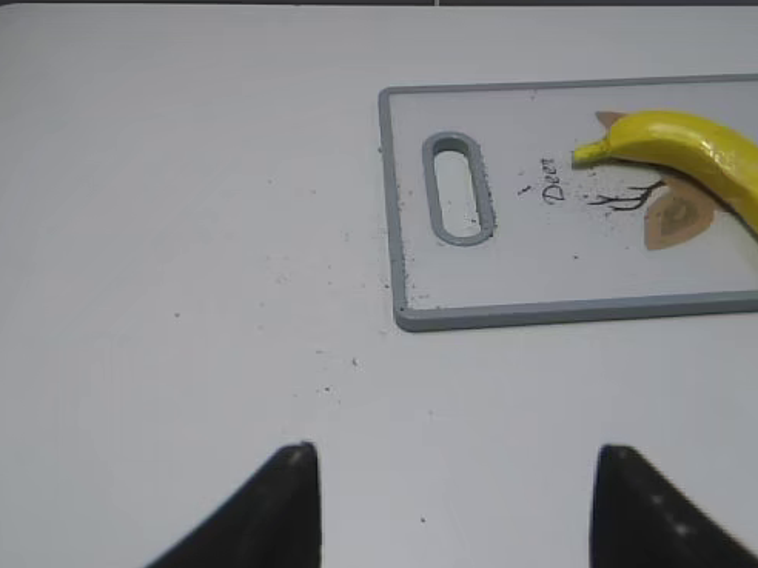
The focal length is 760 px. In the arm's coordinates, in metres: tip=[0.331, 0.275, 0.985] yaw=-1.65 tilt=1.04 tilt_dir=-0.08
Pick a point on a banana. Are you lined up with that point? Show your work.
Banana: at (732, 183)
Going straight down, the gripper lands: below the picture
Error right in the picture ~ 0.179 m
Error up in the picture ~ 0.304 m
Picture right, in the arm's axes = (cos(yaw), sin(yaw)) = (cos(-1.65), sin(-1.65)) = (-0.079, -0.997)
Picture up, in the arm's axes = (-sin(yaw), cos(yaw)) = (0.997, -0.079)
Move = error right * picture right + error up * picture up = 0.179 * (-0.079, -0.997) + 0.304 * (0.997, -0.079) = (0.289, -0.202) m
Target = tip + move = (0.331, 0.275) + (0.289, -0.202) = (0.620, 0.073) m
Length of the move = sqrt(0.289**2 + (-0.202)**2) = 0.353 m
Lined up (within 0.02 m)? 0.353 >= 0.02, so no
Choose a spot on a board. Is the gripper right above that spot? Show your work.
Board: at (410, 216)
Going straight down, the gripper lands: below the picture
Error right in the picture ~ -0.022 m
Error up in the picture ~ 0.289 m
Picture right, in the arm's axes = (cos(yaw), sin(yaw)) = (cos(-1.65), sin(-1.65)) = (-0.079, -0.997)
Picture up, in the arm's axes = (-sin(yaw), cos(yaw)) = (0.997, -0.079)
Move = error right * picture right + error up * picture up = -0.022 * (-0.079, -0.997) + 0.289 * (0.997, -0.079) = (0.290, -0.001) m
Target = tip + move = (0.331, 0.275) + (0.290, -0.001) = (0.621, 0.274) m
Length of the move = sqrt(0.290**2 + (-0.001)**2) = 0.290 m
Lined up (within 0.02 m)? 0.290 >= 0.02, so no
